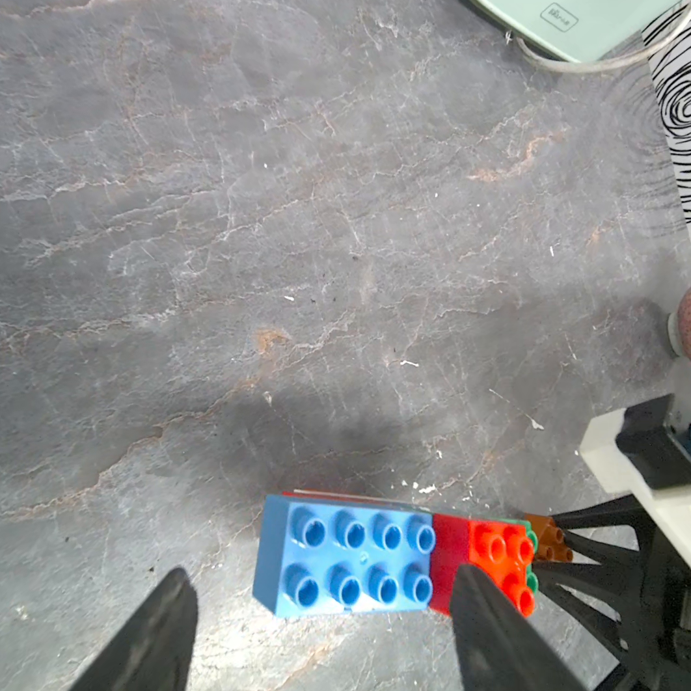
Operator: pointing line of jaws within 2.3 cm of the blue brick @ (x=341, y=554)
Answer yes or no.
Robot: no
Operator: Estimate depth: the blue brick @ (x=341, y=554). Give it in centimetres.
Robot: 14.7
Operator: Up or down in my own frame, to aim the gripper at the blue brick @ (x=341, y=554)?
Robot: down
